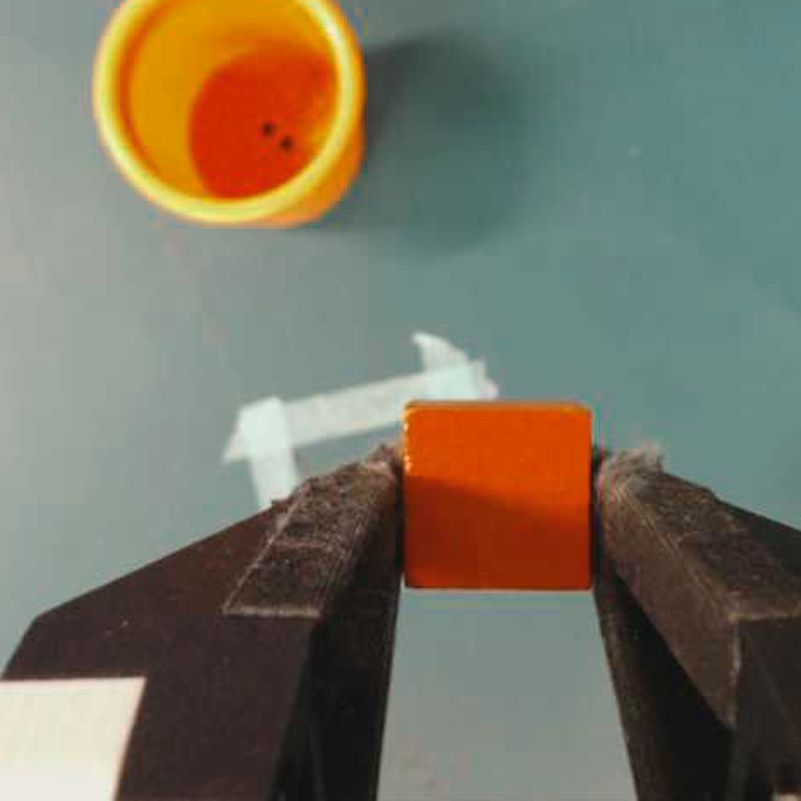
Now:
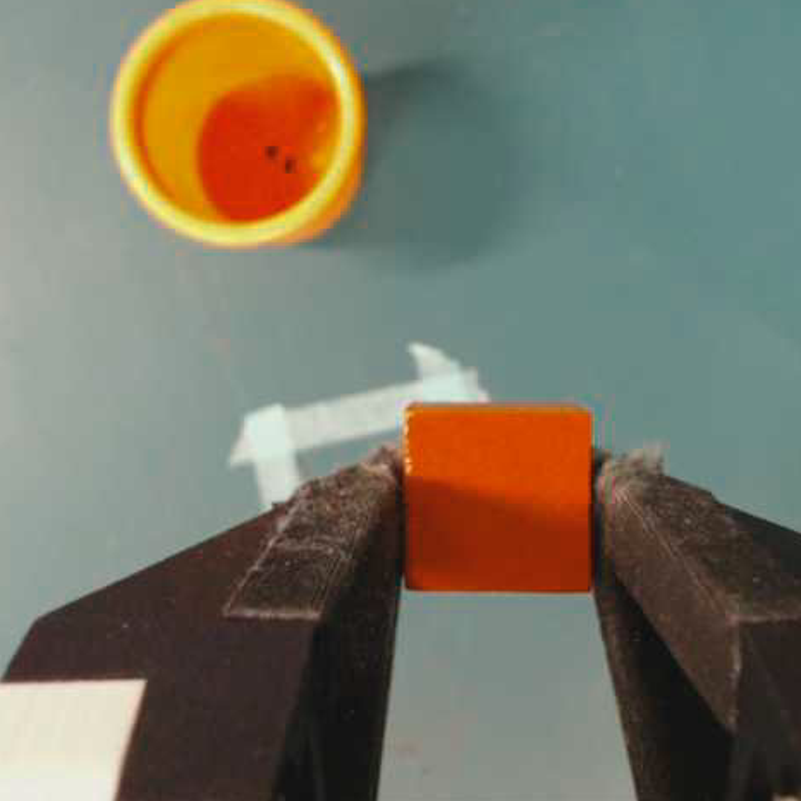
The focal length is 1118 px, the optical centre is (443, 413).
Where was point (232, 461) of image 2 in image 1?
[226, 457]
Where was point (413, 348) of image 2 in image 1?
[417, 337]
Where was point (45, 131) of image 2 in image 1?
[30, 108]
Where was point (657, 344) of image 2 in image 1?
[676, 335]
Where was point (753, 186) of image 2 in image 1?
[779, 167]
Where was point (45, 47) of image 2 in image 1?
[31, 19]
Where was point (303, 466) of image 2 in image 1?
[301, 462]
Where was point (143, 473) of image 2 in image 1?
[131, 469]
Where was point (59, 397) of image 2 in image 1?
[43, 389]
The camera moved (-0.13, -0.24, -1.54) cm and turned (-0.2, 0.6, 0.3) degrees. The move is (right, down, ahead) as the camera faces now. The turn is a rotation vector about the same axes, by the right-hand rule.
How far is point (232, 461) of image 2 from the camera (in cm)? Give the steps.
In image 1: (226, 457)
Lens distortion: small
Without the rotation = (226, 457) rotated by (0.2, -0.6, -0.3) degrees = (214, 454)
Disparity in x = 214 - 232 = -18 px
Pixels from centre = 214 - 443 = -229 px
Depth = (focal length × move right - pixels from centre × move ahead) / disparity = (1118 × (-0.13) - (-229) × (-1.54)) / (-18) = (-145.34 - 352.66) / (-18) = -498 / (-18) = 27.7 cm
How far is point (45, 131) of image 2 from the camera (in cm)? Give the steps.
In image 1: (30, 108)
Lens distortion: small
Without the rotation = (30, 108) rotated by (0.2, -0.6, -0.3) degrees = (15, 105)
Disparity in x = 15 - 45 = -30 px
Pixels from centre = 15 - 443 = -428 px
Depth = (focal length × move right - pixels from centre × move ahead) / disparity = (1118 × (-0.13) - (-428) × (-1.54)) / (-30) = (-145.34 - 659.12) / (-30) = -804.46 / (-30) = 26.8 cm
